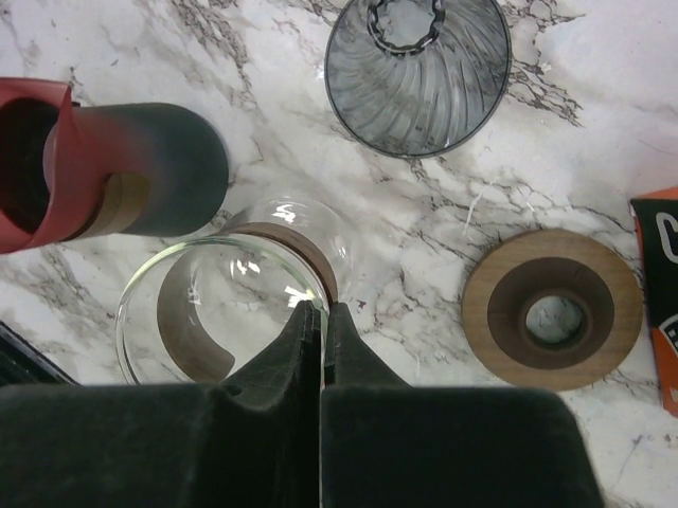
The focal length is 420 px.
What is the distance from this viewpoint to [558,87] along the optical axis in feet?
0.77

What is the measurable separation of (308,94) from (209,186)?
0.286 feet

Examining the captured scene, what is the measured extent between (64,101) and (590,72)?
0.857 ft

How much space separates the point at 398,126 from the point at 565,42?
10.2 centimetres

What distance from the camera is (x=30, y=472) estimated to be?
29mm

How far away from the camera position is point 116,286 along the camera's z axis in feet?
1.06

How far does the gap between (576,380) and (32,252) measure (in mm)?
412

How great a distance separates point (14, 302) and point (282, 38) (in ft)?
1.02

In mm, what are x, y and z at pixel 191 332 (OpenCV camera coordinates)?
(-64, 32, 177)

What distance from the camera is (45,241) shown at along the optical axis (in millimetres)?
180

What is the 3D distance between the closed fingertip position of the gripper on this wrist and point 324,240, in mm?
123

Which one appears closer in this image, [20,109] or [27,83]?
[27,83]

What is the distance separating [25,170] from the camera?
21.8 centimetres

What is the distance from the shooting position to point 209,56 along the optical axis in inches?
10.78

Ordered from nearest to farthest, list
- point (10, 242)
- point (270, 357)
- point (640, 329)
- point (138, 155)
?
point (270, 357) → point (10, 242) → point (138, 155) → point (640, 329)

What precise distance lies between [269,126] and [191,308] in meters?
0.15

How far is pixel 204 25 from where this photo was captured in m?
0.27

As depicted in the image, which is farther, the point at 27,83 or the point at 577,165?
the point at 577,165

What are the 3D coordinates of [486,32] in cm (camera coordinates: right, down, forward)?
(8.3, -12.9, 23.6)

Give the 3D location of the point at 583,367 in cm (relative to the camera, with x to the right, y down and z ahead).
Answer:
(14.4, 6.6, 24.6)

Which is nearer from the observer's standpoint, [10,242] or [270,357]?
[270,357]

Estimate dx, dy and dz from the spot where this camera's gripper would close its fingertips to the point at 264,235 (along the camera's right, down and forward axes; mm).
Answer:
(-24, -28, 13)

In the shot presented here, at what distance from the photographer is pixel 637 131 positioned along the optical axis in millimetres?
230

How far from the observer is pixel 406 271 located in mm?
272

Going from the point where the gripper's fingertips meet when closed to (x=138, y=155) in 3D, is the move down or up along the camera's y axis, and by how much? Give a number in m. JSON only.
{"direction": "up", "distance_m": 0.072}

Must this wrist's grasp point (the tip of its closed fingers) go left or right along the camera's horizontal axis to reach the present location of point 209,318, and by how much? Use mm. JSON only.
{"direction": "left", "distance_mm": 53}

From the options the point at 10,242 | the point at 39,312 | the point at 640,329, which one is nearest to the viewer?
the point at 10,242
